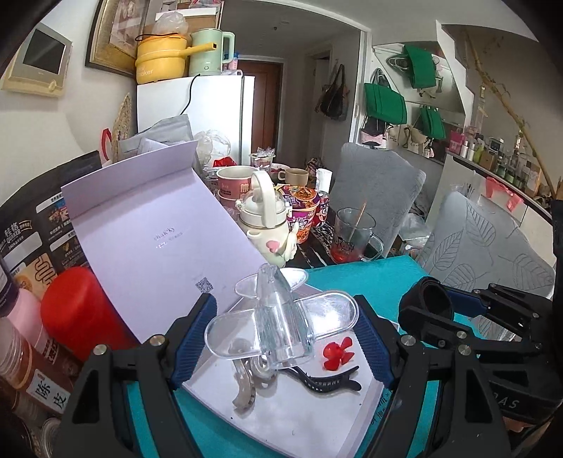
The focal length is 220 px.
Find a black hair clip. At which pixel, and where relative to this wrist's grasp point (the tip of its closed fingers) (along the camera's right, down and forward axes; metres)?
[326,382], offset (0.058, 0.147, 0.094)

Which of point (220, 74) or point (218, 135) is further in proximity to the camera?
point (220, 74)

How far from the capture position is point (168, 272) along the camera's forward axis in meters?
0.240

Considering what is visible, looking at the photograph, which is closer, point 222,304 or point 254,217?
point 222,304

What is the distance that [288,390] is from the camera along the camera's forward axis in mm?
228

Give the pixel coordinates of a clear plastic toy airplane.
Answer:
(282, 319)

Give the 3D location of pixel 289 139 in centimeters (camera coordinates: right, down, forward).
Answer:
(15.6, -161.9, 328.8)

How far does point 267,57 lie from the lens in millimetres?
2669

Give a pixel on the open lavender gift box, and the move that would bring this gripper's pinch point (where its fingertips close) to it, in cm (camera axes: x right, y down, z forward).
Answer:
(299,419), offset (2.4, 18.7, 6.4)

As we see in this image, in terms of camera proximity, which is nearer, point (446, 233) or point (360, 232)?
point (360, 232)

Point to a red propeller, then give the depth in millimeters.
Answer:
(338, 354), 254 millimeters

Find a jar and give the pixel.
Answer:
[39, 381]

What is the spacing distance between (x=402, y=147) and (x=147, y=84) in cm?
232.0

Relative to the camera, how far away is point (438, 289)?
0.128 meters

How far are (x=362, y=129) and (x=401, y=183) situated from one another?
50.74 inches

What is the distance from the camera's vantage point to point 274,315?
98 mm

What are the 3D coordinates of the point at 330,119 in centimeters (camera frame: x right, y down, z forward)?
(54.8, -129.9, 207.4)

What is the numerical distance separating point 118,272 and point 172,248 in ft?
0.265

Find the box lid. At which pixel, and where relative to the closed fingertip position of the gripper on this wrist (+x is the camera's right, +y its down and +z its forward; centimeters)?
[162, 233], offset (-15.6, -4.2, 12.6)

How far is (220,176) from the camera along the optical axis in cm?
37.7

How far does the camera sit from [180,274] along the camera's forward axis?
24.9cm

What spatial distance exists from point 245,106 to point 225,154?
33.6 centimetres

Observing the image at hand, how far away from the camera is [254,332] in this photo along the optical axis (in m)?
0.095
